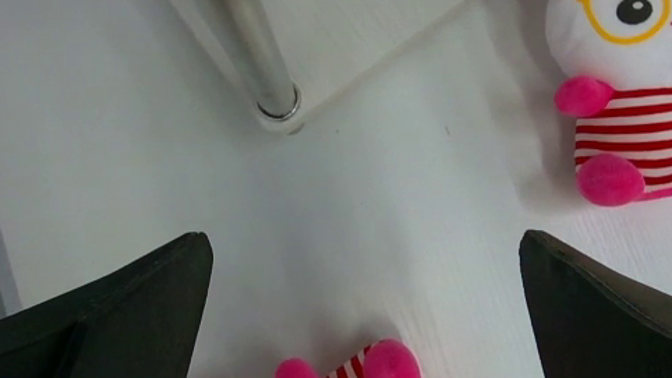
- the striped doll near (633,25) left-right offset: right 18 centimetres
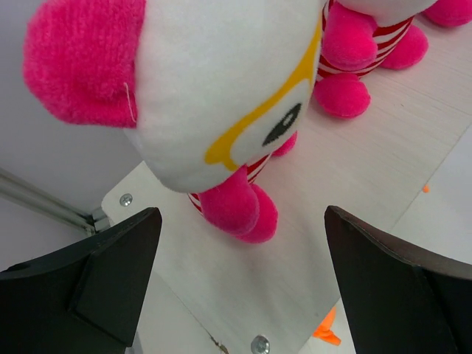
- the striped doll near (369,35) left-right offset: right 8 centimetres
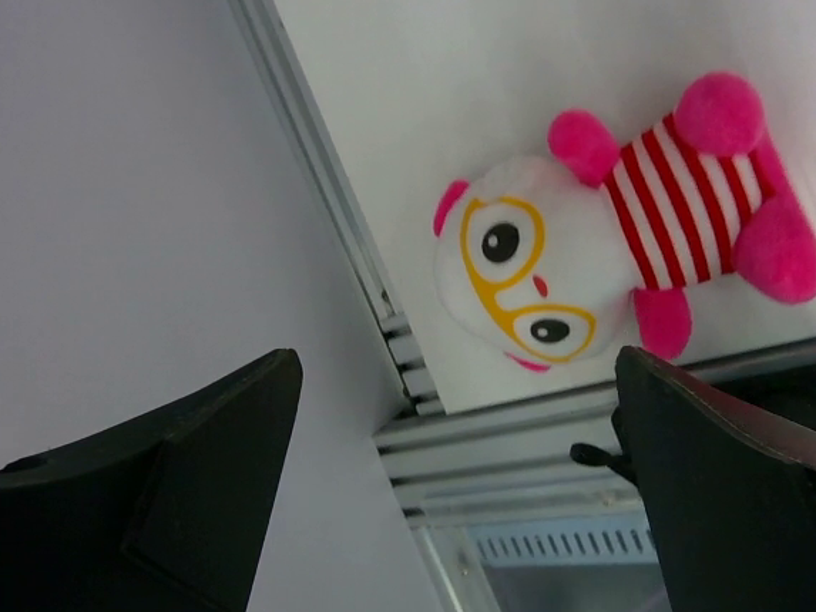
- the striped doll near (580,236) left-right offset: right 6 centimetres
